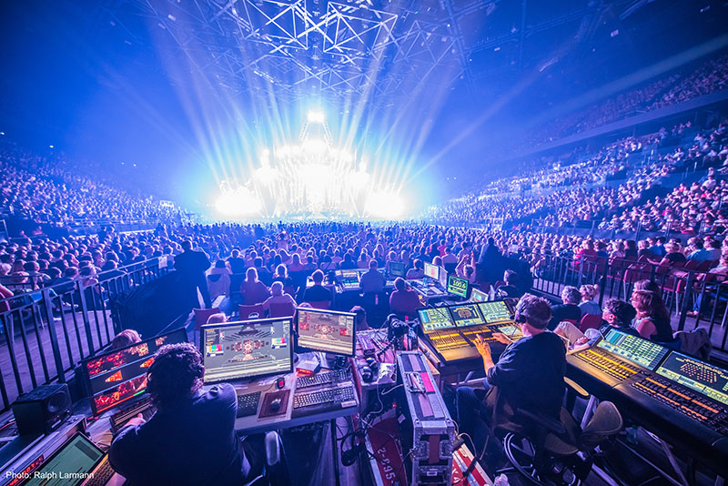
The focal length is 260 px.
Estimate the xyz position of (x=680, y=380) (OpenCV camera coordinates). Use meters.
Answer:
(3.25, 1.42, 2.64)

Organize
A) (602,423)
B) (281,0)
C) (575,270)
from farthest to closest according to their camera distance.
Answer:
(281,0) > (575,270) > (602,423)

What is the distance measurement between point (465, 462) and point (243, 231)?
19.0 metres

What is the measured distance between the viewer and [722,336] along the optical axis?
5062 mm

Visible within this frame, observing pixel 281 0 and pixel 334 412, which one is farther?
pixel 281 0

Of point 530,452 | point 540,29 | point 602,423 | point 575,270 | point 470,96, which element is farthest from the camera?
point 470,96

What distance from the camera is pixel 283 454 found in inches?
93.7

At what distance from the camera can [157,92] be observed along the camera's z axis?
74.1 ft

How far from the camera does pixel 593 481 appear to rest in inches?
117

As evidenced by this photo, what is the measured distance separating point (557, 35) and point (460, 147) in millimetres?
17559

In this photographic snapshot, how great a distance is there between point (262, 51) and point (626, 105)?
2976 cm

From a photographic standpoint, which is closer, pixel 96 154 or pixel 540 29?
pixel 540 29

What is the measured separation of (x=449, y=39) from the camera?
16.4 m

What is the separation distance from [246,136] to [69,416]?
3653cm

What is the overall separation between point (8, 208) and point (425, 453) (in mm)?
23436

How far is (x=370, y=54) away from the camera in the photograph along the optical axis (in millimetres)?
17438

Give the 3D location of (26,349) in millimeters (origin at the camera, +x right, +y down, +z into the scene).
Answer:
(-4509, 1430, 3434)

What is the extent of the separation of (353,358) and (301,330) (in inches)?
32.2

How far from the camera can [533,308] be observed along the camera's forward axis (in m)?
2.79

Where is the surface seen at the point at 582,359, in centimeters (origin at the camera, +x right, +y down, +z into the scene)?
(281, 149, 329)

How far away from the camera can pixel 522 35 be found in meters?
16.9

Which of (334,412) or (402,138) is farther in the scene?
(402,138)

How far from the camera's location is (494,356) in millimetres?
3861
